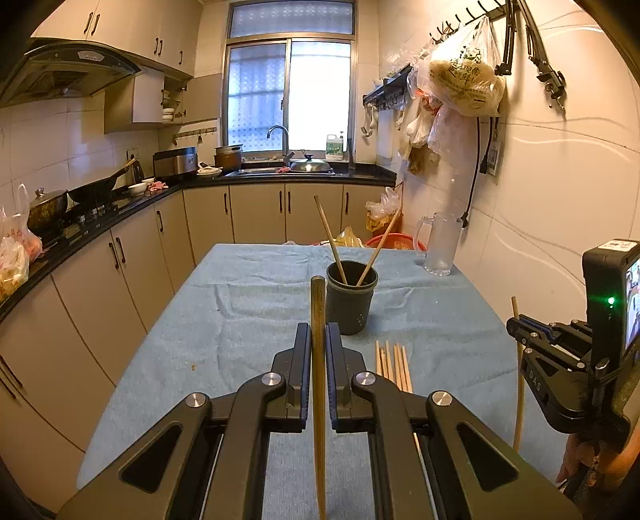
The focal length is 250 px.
How much farther away does the point at (x=210, y=311) sit than the point at (x=139, y=359)?
a: 13cm b: 6cm c: 9cm

a

Let me check the distance from the point at (x=325, y=342) to the point at (x=176, y=183).
a: 87cm b: 336cm c: 661cm d: 171cm

d

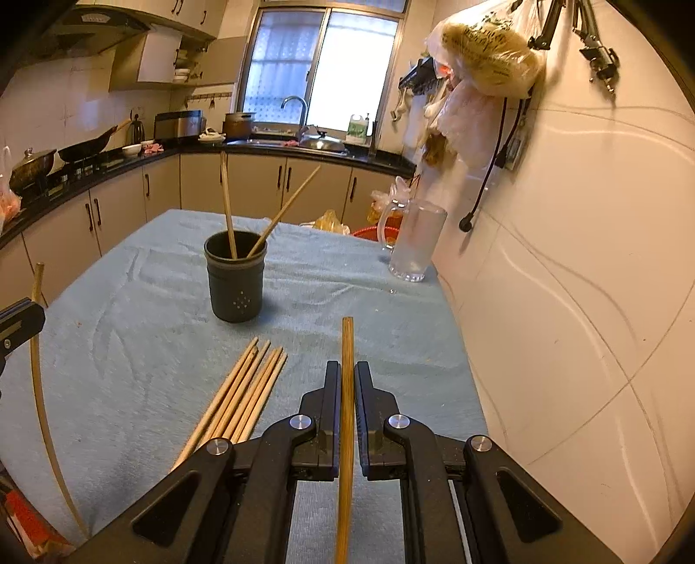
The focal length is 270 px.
How much farther away does the point at (x=123, y=218) sit than the point at (x=498, y=344)?
a: 89cm b: 167cm c: 47cm

c

Let me check the distance from the point at (x=498, y=159) to the point at (x=123, y=218).
a: 152cm b: 330cm

a

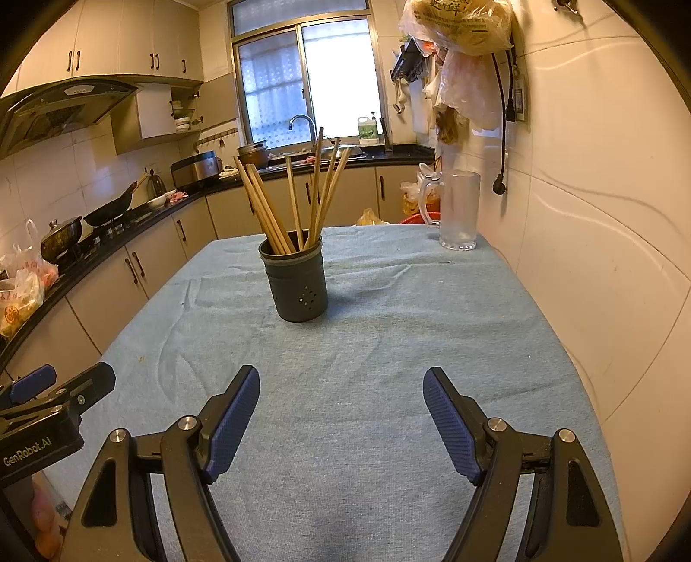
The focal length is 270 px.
How much farther away does the point at (x=298, y=93) sit than the point at (x=225, y=266)?
a: 108cm b: 67cm

a

Let me check the distance from the point at (x=213, y=327) to the point at (x=298, y=93).
a: 115cm b: 207cm c: 372cm

b

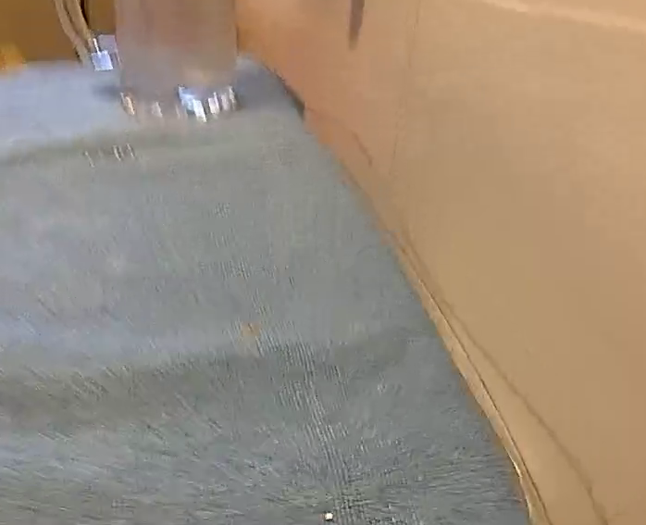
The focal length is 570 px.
Let me check the distance from the point at (x=555, y=105) to the point at (x=470, y=510).
a: 48cm b: 24cm

b

